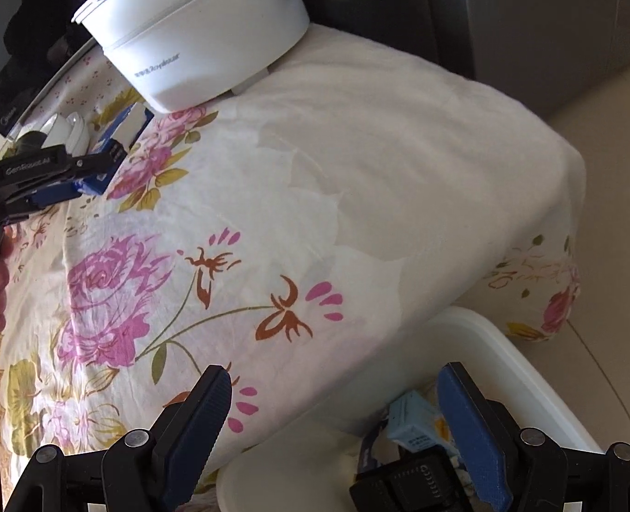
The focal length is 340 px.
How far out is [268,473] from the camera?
0.791ft

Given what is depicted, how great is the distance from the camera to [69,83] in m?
0.419

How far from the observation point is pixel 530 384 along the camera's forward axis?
0.164 m

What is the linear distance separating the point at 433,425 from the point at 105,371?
29.8 centimetres

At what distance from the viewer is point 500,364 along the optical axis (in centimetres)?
18.6

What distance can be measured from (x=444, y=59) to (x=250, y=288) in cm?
39.7

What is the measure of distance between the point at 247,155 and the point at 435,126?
142mm

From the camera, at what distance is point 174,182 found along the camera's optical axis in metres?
0.285

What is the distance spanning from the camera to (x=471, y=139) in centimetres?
19.3

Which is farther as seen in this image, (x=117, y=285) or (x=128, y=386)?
(x=117, y=285)

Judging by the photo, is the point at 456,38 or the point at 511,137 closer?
the point at 511,137

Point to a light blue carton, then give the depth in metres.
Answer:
(416, 418), 0.296 metres

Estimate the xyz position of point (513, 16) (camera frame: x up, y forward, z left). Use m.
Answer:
(0.303, 0.298, -0.236)

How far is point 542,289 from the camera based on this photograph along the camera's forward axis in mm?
233

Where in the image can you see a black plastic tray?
(413, 503)

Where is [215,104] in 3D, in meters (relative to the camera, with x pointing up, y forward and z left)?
(0.157, 0.324, 0.104)

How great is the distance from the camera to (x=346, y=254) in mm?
185

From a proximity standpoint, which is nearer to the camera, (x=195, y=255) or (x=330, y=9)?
(x=195, y=255)

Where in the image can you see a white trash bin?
[497,342]

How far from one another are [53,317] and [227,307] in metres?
0.255
